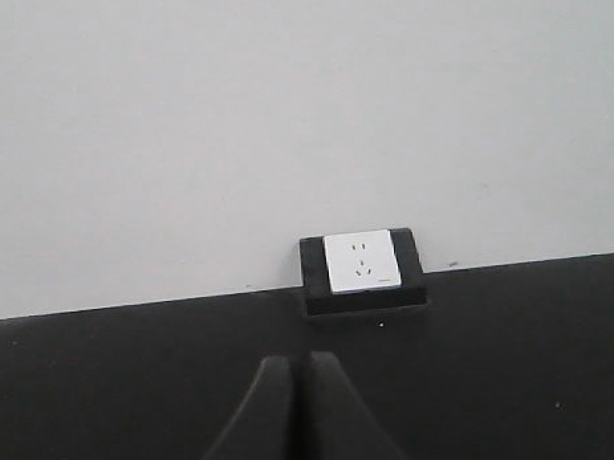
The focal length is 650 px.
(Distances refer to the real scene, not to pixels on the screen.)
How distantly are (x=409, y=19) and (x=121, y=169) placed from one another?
0.379 meters

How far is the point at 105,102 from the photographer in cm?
75.0

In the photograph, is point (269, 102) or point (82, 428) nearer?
point (82, 428)

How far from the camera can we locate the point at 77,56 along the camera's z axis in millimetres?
729

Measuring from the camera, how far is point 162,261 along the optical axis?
832 mm

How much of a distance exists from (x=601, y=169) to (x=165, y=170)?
1.788 feet

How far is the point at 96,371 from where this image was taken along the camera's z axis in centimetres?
69.2

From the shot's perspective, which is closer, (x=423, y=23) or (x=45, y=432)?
(x=45, y=432)

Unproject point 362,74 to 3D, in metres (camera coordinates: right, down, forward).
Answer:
(0.066, -0.181, 0.766)

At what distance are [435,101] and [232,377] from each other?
0.401 m

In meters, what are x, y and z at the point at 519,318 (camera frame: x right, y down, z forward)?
(0.235, 0.099, 0.728)

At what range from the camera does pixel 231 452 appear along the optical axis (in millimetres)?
82

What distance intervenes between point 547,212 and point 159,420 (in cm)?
54.9

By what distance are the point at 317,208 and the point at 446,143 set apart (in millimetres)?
178

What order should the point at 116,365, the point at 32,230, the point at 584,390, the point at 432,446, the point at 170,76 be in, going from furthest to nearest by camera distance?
1. the point at 32,230
2. the point at 170,76
3. the point at 116,365
4. the point at 584,390
5. the point at 432,446

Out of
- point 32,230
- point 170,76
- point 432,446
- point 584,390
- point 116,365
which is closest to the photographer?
point 432,446

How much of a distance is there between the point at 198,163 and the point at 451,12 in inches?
13.45

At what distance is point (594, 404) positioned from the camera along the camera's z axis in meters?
0.577

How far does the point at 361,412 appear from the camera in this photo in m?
0.093

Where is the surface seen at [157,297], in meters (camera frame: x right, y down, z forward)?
(-0.195, 0.089, 0.848)

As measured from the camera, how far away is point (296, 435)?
102 millimetres

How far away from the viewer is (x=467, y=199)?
0.837 meters
